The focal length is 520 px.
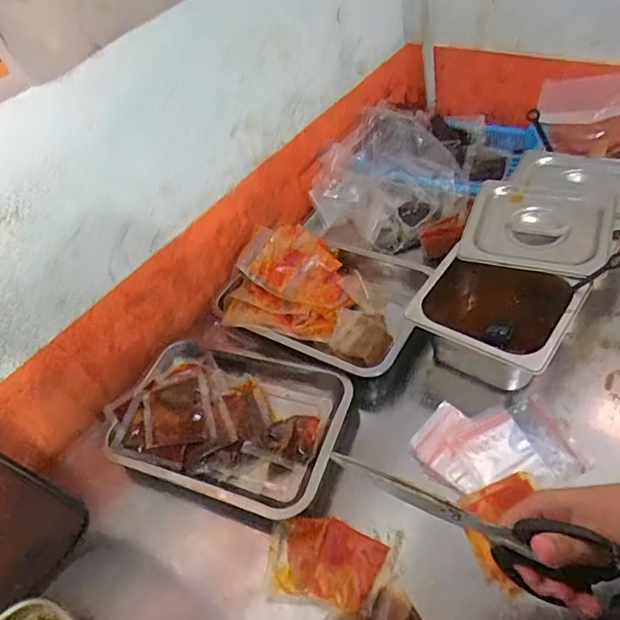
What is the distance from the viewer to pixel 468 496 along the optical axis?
0.569 meters

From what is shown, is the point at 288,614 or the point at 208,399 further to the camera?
the point at 208,399

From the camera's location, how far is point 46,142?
55.4 centimetres

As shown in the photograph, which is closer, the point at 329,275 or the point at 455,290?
the point at 455,290

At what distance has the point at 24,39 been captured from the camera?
495mm

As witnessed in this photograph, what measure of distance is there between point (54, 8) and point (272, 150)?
42.5cm

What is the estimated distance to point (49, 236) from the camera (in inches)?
23.79

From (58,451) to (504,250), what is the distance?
66.3 centimetres

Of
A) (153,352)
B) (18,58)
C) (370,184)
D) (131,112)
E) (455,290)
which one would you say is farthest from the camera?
(370,184)

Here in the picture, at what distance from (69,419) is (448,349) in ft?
1.721

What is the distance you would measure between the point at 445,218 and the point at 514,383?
0.928 feet

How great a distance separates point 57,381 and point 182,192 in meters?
0.313

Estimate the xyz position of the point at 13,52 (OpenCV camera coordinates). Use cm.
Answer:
(-28.3, -24.6, 49.2)

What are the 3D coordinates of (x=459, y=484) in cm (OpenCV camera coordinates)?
(17.1, 19.9, 59.0)

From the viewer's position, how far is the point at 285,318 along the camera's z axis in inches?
29.66

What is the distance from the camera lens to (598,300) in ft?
2.275

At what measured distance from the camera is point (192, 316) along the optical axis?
33.19 inches

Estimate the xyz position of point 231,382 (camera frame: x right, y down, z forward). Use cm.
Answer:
(-11.0, 10.2, 72.6)

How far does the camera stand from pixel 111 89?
1.943 feet

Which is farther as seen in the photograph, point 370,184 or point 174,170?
point 370,184

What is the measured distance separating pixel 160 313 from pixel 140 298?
43 millimetres

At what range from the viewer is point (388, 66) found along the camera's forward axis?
96.5 centimetres

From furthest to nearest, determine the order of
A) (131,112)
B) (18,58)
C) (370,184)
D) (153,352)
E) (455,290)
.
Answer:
1. (370,184)
2. (153,352)
3. (455,290)
4. (131,112)
5. (18,58)
